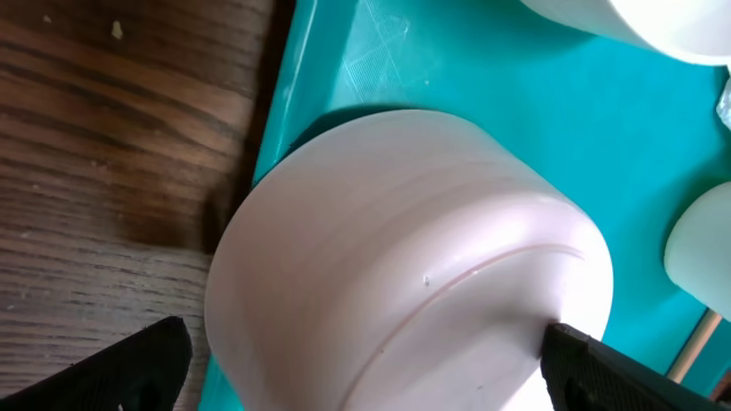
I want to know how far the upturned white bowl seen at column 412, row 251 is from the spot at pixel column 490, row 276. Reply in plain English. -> I'd say 0.7 inches.
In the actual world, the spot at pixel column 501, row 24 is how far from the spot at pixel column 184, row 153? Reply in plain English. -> Just about 4.0 inches.
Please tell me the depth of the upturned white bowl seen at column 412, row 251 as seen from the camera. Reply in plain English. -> Estimated at 2.7 inches.
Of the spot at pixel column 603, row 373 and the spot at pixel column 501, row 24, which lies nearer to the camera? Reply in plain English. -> It looks like the spot at pixel column 603, row 373 is nearer.
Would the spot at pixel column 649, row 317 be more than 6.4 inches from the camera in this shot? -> Yes.
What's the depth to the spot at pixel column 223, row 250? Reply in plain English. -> The camera is 3.6 inches from the spot at pixel column 223, row 250.
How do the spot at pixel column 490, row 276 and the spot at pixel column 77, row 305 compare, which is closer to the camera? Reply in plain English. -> That's the spot at pixel column 490, row 276.
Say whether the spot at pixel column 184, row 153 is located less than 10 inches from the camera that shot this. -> Yes.
